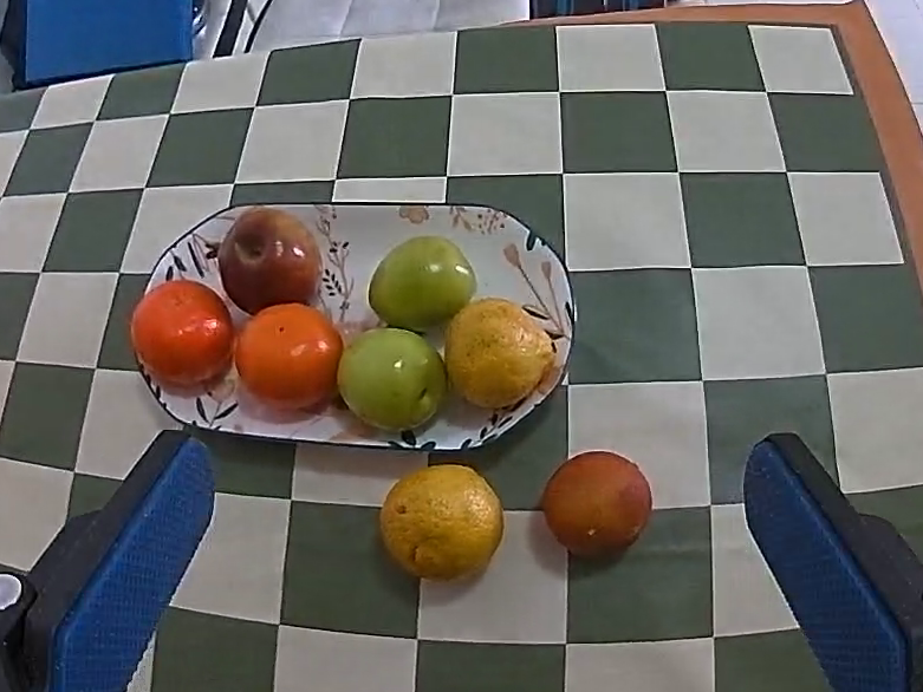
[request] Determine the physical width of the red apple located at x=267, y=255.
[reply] It measures about 60 millimeters.
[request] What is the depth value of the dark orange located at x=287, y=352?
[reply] About 382 millimeters.
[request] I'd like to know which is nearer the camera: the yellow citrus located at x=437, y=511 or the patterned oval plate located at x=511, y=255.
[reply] The yellow citrus sits closer.
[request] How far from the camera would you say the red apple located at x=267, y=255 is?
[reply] Roughly 406 millimeters from the viewpoint.
